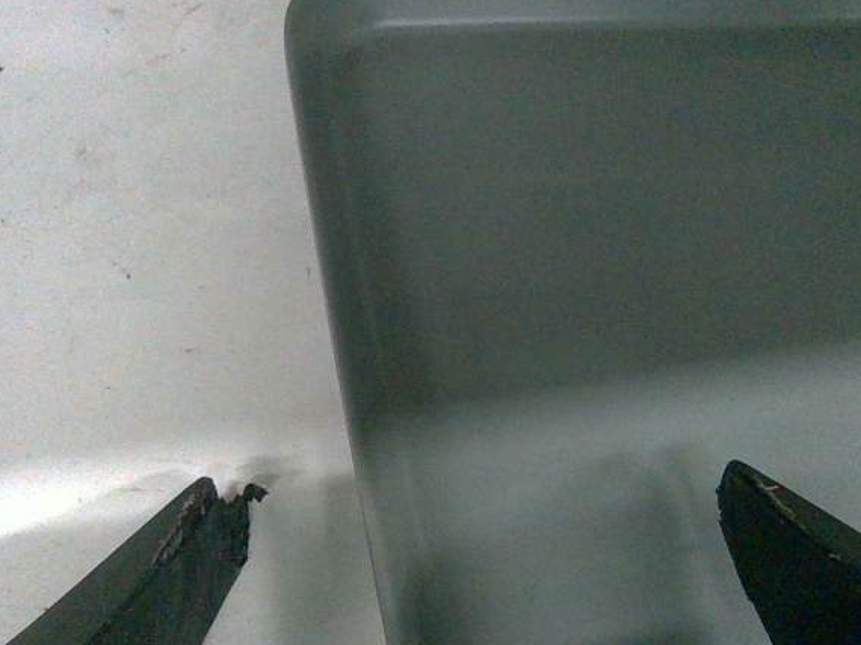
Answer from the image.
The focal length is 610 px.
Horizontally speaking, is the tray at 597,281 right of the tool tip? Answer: yes
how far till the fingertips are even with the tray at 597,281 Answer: Roughly 0.052 m ahead of the tips.
